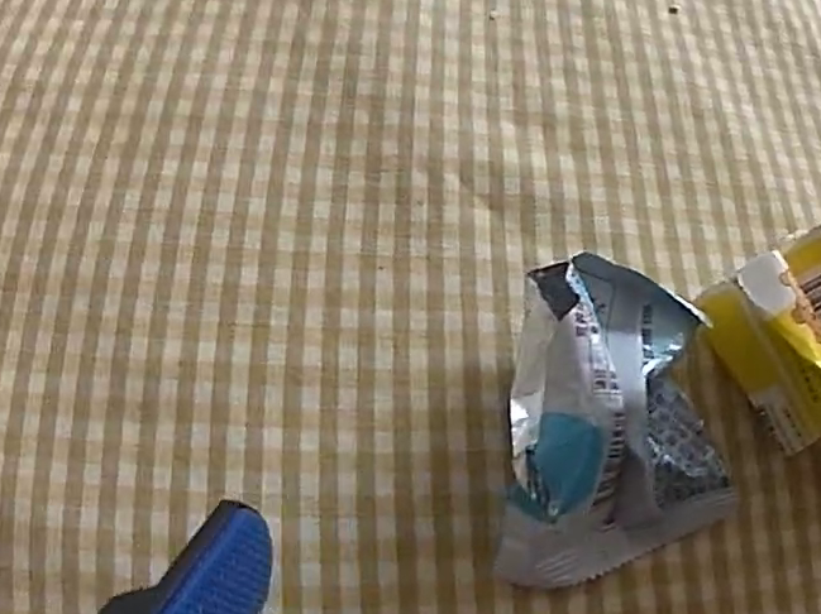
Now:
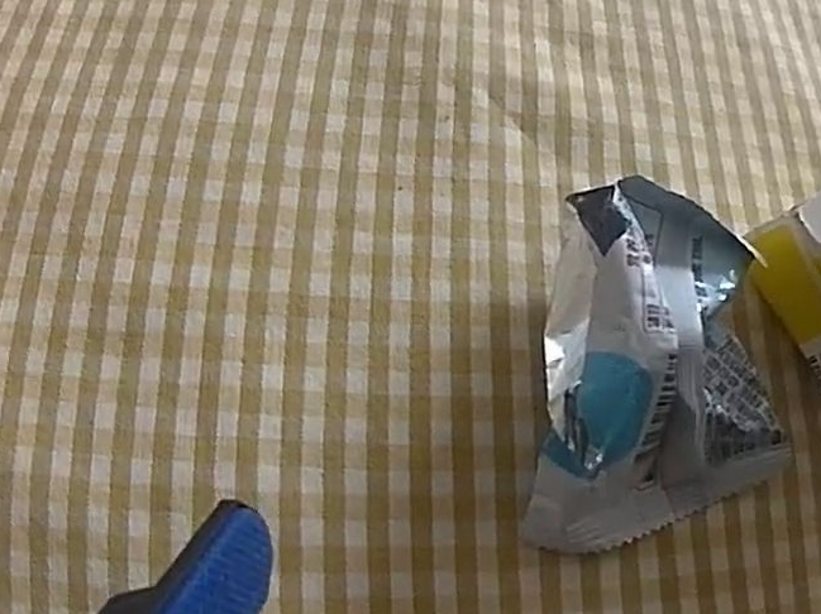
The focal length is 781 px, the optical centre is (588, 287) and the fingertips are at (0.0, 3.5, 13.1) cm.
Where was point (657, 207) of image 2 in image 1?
[609, 279]
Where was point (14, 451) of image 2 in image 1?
[46, 507]
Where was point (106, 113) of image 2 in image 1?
[116, 203]
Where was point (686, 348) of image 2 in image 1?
[632, 407]
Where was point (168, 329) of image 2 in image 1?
[180, 397]
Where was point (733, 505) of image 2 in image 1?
[689, 544]
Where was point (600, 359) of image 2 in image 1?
[554, 418]
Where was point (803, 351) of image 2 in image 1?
[753, 401]
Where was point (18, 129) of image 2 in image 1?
[37, 218]
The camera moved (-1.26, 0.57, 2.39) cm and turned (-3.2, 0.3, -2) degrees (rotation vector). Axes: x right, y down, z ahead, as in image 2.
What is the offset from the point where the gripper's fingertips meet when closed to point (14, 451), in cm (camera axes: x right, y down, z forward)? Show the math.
Same point in image 1: (46, 507)
Lens distortion: too large to triangulate
Depth by eye ~ 14.3 cm
Right of the camera ~ -13.4 cm
Down from the camera ~ 3.8 cm
From the fingertips = (right, down, depth) - fingertips = (-13.4, 3.8, 14.3) - (0.0, 3.5, 13.1) = (-13.4, 0.3, 1.2) cm
Is that point where the fingertips would close? no
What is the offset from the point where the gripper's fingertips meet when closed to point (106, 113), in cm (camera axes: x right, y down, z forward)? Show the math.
Same point in image 1: (116, 203)
Lens distortion: too large to triangulate
Depth by eye ~ 18.1 cm
Right of the camera ~ -13.2 cm
Down from the camera ~ -4.8 cm
From the fingertips = (right, down, depth) - fingertips = (-13.2, -4.8, 18.1) - (0.0, 3.5, 13.1) = (-13.2, -8.3, 5.0) cm
Is that point where the fingertips would close? no
